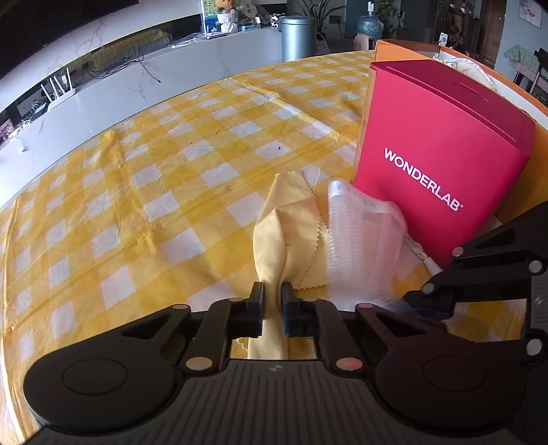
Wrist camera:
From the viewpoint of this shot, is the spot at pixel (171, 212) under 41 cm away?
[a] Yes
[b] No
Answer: [a]
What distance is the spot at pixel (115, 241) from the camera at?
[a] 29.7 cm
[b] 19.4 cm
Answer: [b]
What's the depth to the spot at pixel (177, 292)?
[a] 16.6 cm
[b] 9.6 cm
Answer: [a]
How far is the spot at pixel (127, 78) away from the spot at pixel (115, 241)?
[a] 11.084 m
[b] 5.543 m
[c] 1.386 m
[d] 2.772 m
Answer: [c]
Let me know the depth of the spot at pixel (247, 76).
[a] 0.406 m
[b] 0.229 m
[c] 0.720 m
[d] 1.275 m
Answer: [a]
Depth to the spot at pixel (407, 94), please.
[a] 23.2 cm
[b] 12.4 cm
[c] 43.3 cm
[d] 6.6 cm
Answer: [b]
